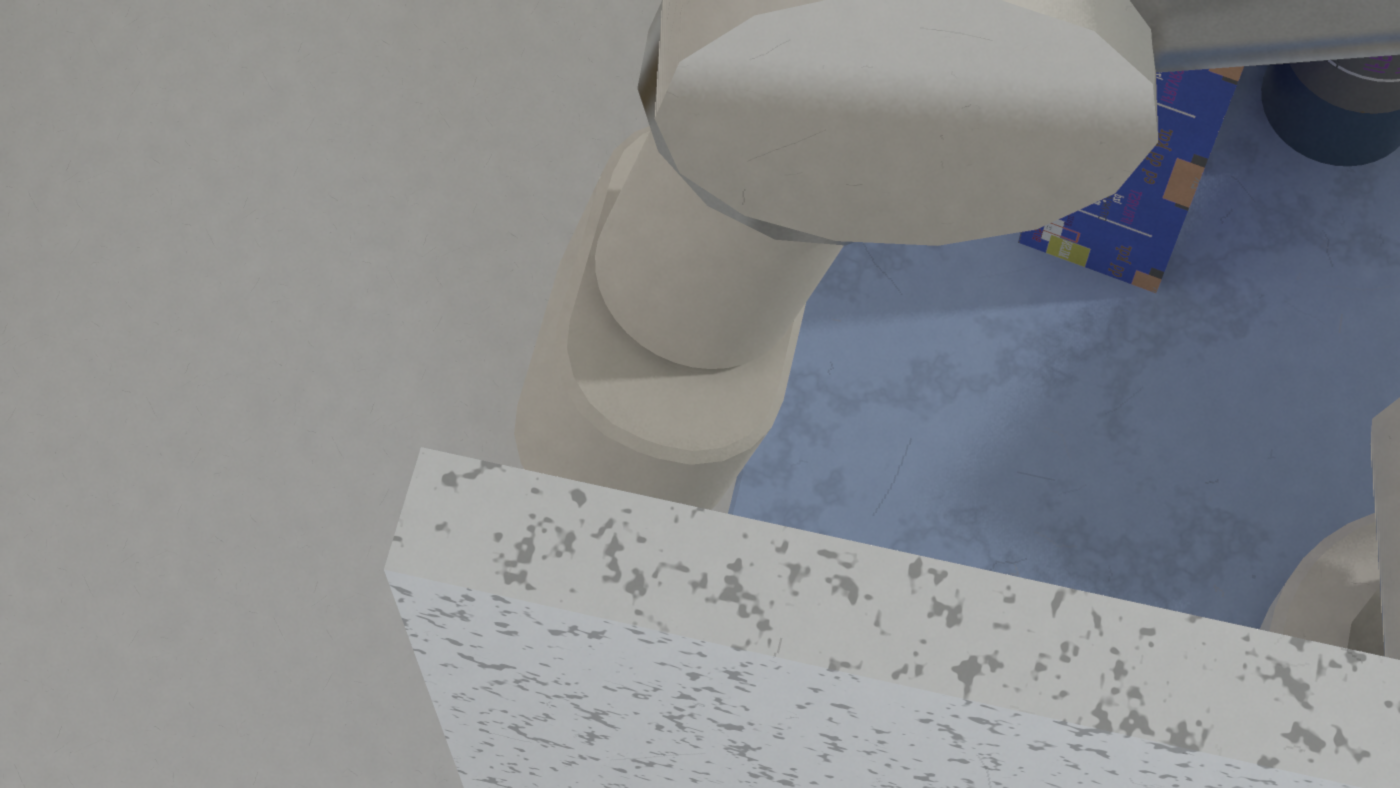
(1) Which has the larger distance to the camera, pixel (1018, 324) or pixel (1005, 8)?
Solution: That's pixel (1018, 324).
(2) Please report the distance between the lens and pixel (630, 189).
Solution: It's roughly 55.0 cm from the lens.
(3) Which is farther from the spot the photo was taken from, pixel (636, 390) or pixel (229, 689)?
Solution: I think pixel (229, 689).
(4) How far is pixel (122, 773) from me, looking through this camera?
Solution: The depth is 174.5 cm.
